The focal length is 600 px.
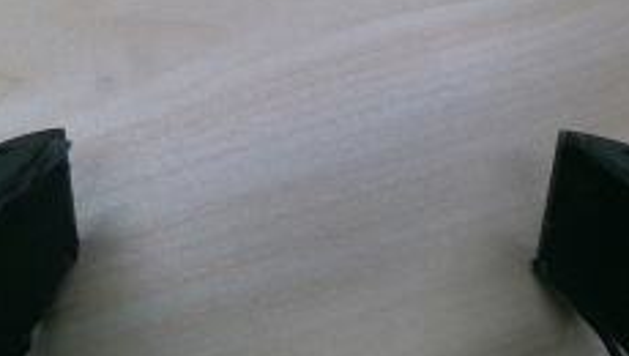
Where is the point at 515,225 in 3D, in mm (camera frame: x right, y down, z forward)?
(42, 10, 131)

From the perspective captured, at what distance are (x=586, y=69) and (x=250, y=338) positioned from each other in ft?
0.343

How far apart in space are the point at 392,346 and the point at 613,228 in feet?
0.154

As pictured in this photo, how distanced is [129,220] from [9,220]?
52 millimetres

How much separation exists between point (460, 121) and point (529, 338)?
0.049m

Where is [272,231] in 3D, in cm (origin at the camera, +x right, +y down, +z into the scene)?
(-0.9, 1.1, 12.6)

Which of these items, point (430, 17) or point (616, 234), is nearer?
point (616, 234)

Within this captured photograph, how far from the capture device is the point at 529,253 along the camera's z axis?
13.1cm

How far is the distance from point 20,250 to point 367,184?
0.248ft

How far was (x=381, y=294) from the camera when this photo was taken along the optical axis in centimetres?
12.3

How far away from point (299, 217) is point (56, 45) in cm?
7.4

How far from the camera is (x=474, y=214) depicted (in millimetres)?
131

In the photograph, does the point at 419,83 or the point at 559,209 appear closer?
the point at 559,209

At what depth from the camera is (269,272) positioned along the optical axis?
0.402 ft

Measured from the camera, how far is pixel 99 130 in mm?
131

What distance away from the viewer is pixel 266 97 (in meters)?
0.139

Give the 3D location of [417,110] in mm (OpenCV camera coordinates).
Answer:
(24, -16, 142)

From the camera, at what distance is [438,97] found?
0.144m

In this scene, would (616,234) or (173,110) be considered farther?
(173,110)

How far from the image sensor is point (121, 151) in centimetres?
13.0

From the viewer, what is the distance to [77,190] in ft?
0.414
